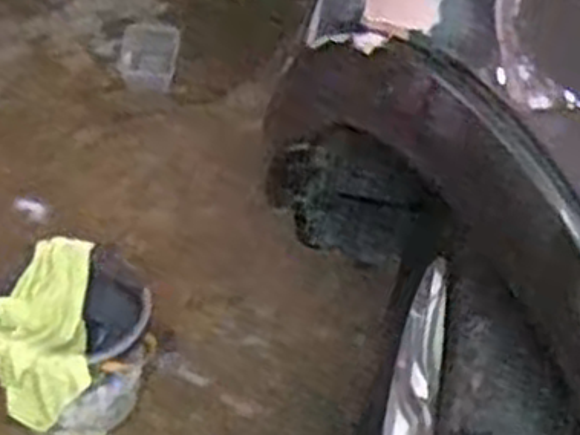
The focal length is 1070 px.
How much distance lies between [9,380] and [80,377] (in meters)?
0.10

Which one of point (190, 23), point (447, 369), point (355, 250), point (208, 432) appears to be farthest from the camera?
point (190, 23)

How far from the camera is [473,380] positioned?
97.6 cm

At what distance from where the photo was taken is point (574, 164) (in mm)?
1234

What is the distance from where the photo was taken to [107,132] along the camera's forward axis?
7.780 feet

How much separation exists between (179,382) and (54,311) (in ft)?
1.17

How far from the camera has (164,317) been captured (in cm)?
203.5

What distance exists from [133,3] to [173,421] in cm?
139.1

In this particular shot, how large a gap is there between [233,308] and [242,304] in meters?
0.02

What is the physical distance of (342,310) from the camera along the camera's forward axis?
2.00 m

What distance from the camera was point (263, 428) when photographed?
177.1cm

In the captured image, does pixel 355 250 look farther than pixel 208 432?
No

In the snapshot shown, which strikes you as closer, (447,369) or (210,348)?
(447,369)

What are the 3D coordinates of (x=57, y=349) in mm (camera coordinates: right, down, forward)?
(-336, 194, 1594)

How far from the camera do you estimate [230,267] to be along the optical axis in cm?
202.7

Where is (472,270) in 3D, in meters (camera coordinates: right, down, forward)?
(0.177, 0.051, 1.037)

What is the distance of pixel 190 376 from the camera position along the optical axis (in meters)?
1.98

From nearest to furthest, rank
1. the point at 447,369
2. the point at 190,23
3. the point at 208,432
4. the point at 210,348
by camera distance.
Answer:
the point at 447,369, the point at 208,432, the point at 210,348, the point at 190,23

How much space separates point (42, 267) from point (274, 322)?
49.4 centimetres

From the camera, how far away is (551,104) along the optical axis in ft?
3.99

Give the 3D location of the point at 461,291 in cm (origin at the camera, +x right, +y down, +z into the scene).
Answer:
(16.8, 7.3, 104.3)

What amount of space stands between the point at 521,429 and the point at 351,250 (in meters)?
0.62

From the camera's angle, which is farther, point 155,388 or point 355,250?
point 155,388
